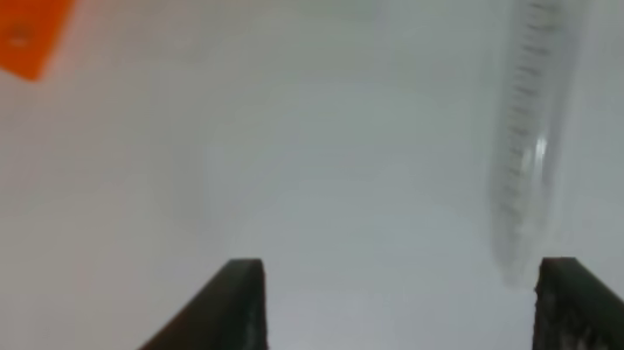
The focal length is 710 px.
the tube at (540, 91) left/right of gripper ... right
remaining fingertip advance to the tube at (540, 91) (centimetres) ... 11.0
